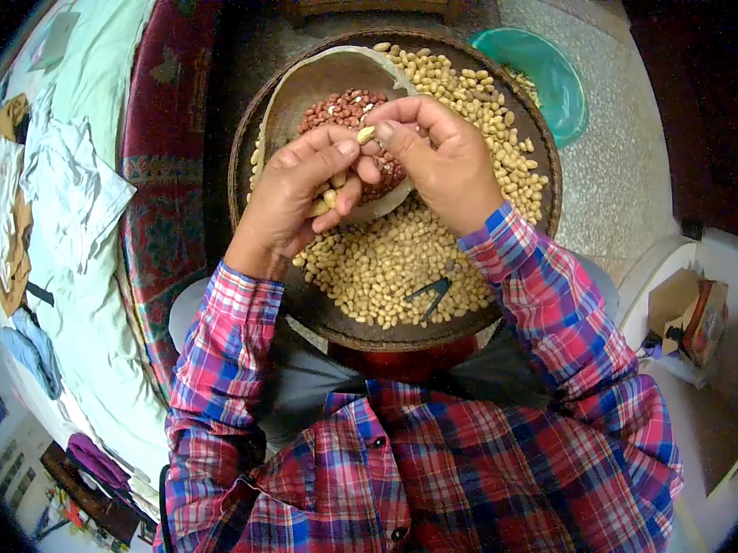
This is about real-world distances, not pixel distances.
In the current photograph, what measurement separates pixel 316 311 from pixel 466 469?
31.9cm

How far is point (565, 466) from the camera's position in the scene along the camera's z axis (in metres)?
0.14

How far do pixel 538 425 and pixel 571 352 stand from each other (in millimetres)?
73

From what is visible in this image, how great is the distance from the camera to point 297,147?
0.690 feet

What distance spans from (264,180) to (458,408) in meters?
0.28

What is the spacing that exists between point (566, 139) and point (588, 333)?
38.7cm

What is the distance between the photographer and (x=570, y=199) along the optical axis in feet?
2.10

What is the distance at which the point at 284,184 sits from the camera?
0.619ft

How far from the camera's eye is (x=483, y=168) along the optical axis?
0.18 metres

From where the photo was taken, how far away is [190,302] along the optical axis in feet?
0.98

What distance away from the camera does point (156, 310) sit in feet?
0.97

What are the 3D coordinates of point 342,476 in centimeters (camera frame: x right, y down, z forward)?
(-2.4, 17.0, 19.5)

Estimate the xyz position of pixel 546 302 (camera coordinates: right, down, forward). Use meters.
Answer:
(0.139, 0.020, 0.189)

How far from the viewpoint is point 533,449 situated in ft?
0.59

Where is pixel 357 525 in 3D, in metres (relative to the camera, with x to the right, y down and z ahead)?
(-0.010, 0.182, 0.146)

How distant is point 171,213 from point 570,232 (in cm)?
93.4

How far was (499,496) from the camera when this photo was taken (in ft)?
0.48
